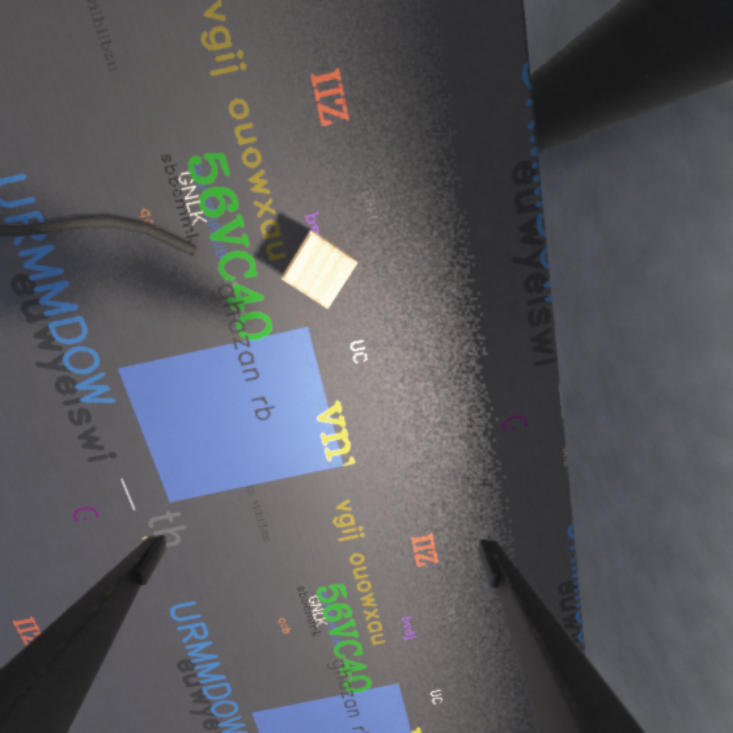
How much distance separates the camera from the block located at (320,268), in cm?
21.8
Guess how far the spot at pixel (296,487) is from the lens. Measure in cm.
28.0
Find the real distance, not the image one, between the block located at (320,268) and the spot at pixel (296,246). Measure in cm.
3.1
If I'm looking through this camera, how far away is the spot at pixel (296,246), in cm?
24.0
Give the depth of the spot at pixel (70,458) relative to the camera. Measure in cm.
26.8
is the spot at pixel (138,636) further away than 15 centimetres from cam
Yes
